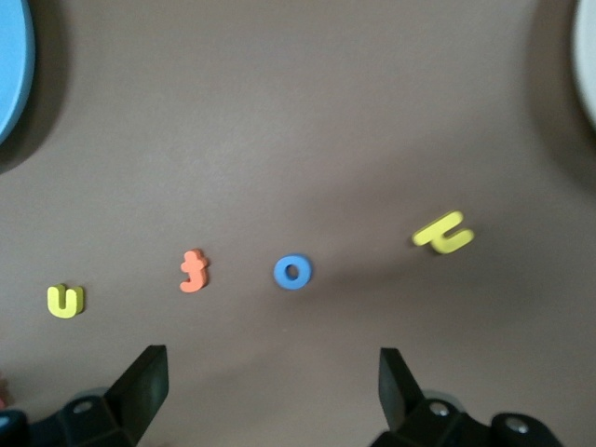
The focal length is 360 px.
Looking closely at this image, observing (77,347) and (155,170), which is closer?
(155,170)

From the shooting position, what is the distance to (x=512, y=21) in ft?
0.726

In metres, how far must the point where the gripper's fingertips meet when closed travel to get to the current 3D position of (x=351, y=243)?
0.111

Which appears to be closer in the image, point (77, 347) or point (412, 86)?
point (412, 86)

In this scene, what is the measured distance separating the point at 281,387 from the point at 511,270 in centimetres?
18.8

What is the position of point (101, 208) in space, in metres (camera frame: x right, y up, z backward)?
(-0.147, 0.012, -0.265)

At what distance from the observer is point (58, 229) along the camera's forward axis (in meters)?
0.270

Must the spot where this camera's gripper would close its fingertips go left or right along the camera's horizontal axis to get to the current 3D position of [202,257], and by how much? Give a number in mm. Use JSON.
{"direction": "left", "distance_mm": 60}

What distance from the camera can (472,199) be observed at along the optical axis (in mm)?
242

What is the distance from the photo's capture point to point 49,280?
0.277 m

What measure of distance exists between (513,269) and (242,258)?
19.0cm

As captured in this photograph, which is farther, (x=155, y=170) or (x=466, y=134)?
(x=155, y=170)

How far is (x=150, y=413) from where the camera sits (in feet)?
0.432

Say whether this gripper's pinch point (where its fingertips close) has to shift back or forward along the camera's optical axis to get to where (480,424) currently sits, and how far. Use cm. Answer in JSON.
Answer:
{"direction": "back", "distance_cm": 5.9}

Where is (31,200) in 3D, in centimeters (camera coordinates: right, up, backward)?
(-20.2, 1.8, -26.8)

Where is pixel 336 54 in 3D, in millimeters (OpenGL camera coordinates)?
(24, 111, -234)

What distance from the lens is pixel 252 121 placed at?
0.246m

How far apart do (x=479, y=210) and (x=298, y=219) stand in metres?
0.123

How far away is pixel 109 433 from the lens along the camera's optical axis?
0.298 feet

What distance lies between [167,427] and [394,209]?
0.250 metres

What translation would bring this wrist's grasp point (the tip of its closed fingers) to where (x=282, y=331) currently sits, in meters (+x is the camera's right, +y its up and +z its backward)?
(-0.002, -0.020, -0.104)

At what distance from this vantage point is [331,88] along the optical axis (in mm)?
238

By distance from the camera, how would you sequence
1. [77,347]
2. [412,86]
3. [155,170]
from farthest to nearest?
[77,347] → [155,170] → [412,86]

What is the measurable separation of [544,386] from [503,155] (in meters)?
0.170

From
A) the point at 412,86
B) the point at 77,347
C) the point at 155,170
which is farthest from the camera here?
the point at 77,347

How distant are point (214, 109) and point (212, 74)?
0.076 feet

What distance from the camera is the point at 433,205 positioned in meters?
0.244
